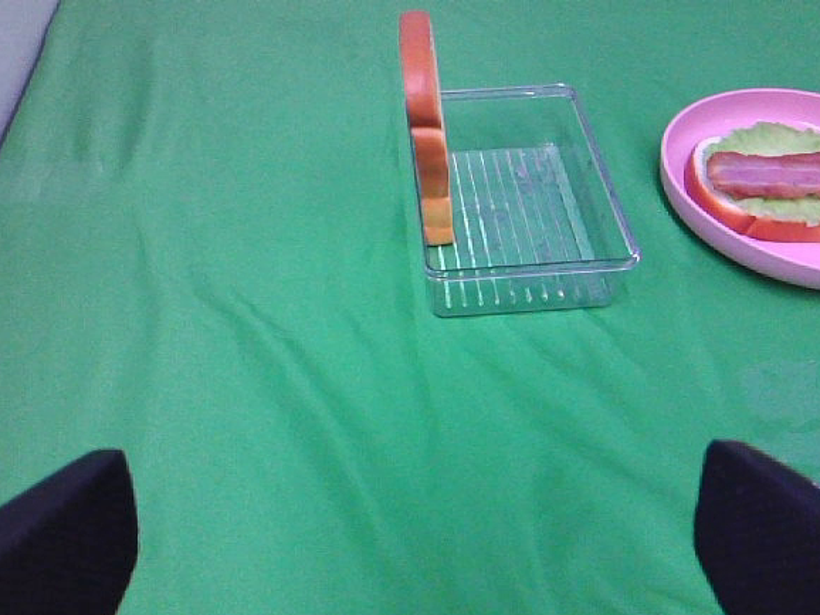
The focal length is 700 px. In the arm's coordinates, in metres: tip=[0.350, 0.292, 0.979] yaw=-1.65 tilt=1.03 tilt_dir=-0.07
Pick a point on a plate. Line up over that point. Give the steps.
Plate: pixel (813, 266)
Spot straight below the gripper: below the image
Gap right in the image ≈ 0.253 m
Gap up in the image ≈ 0.248 m
Image right, in the arm's axes = (cos(yaw), sin(yaw)) = (cos(-1.65), sin(-1.65)) = (-0.079, -0.997)
Image up, in the arm's axes = (-sin(yaw), cos(yaw)) = (0.997, -0.079)
Move = gap right * image right + gap up * image up = 0.253 * (-0.079, -0.997) + 0.248 * (0.997, -0.079) = (0.227, -0.272) m
Target = tip + move = (0.350, 0.292) + (0.227, -0.272) = (0.577, 0.020) m
Length of the move = sqrt(0.227^2 + (-0.272)^2) = 0.354 m
Lined up to begin with (within 0.02 m)? 0.354 >= 0.02, so no
